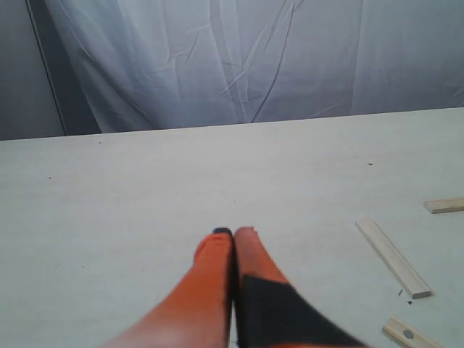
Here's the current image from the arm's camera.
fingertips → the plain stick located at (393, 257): 307 millimetres
